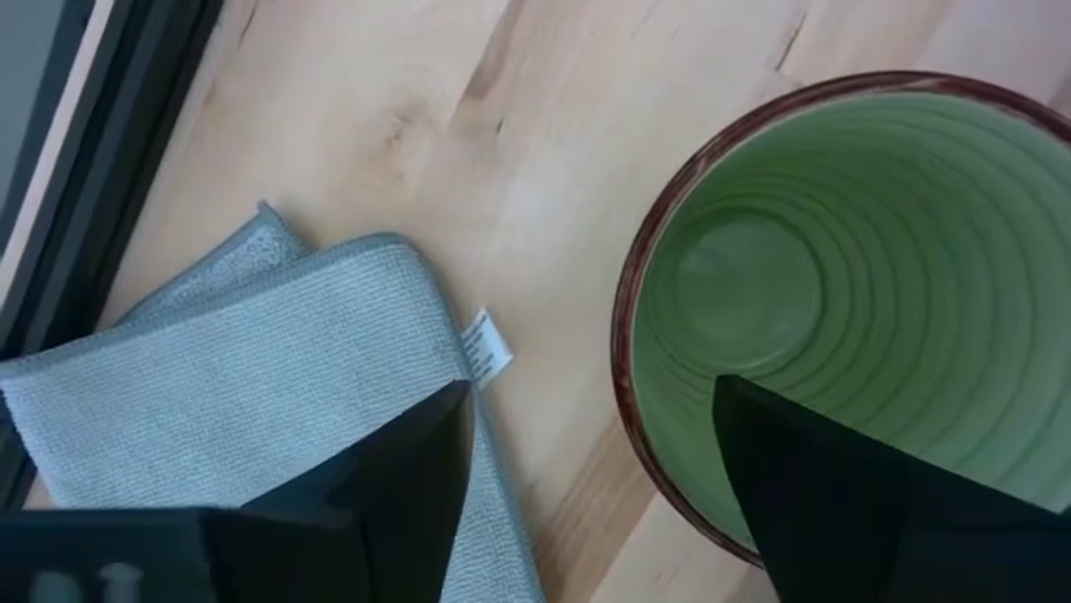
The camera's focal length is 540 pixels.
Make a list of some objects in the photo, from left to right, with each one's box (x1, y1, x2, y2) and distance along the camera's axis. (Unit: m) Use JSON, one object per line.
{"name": "blue cloth", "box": [0, 206, 544, 603], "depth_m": 0.199}
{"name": "black framed panel", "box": [0, 0, 221, 508], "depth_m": 0.192}

